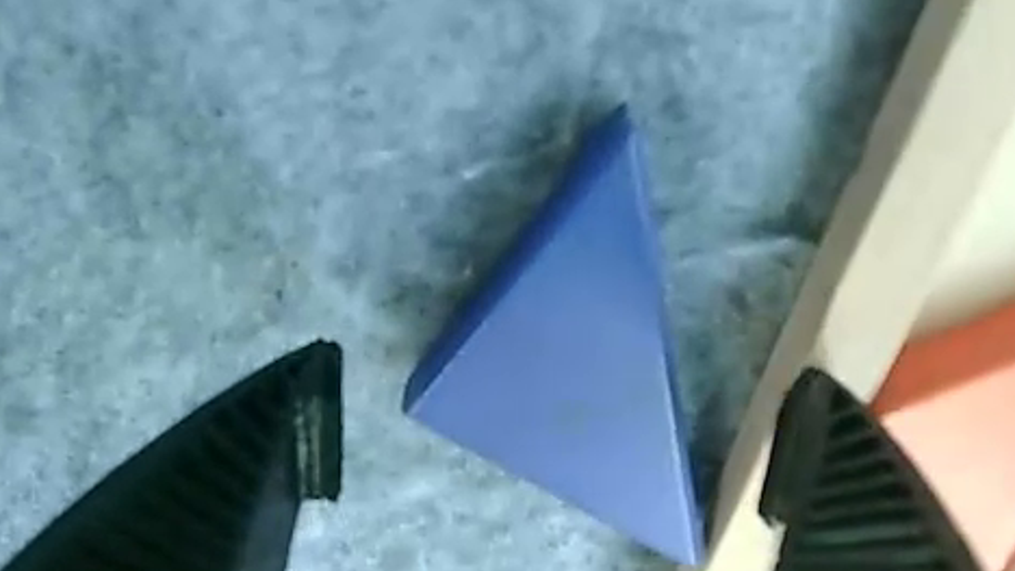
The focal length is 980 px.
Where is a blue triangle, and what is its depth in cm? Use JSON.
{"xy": [549, 372], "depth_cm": 11.6}
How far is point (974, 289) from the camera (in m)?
0.12
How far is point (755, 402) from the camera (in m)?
0.13
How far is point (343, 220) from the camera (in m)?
0.12
